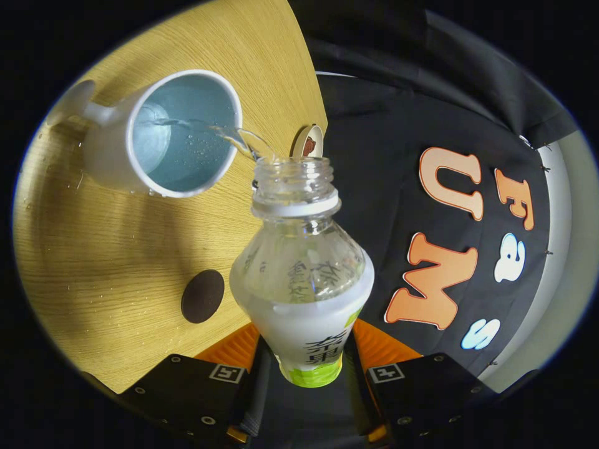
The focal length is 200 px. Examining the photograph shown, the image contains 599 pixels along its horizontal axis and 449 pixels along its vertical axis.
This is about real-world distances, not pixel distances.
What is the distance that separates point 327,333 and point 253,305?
0.034 metres

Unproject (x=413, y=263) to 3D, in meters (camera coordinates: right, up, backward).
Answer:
(0.373, -0.144, -0.584)

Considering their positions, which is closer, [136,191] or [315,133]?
[136,191]

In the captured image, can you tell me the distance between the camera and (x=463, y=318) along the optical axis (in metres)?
0.488

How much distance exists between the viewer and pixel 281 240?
7.6 centimetres

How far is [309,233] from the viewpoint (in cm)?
7.5

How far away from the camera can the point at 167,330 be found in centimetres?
23.0

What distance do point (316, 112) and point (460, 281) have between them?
0.820 meters

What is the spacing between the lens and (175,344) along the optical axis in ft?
0.798

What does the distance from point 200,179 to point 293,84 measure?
1.404 ft

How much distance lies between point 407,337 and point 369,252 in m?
0.383

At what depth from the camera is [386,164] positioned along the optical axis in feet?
2.260

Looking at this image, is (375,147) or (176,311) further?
(375,147)

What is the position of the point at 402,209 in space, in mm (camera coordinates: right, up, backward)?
(352, 63, -638)

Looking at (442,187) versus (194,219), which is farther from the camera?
(442,187)

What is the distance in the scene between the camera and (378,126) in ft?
2.402

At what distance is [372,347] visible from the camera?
88 mm

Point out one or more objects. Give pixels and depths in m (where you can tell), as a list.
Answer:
- dark round coaster (203, 296): 0.315 m
- light wooden table (110, 261)
- white cup (153, 140)
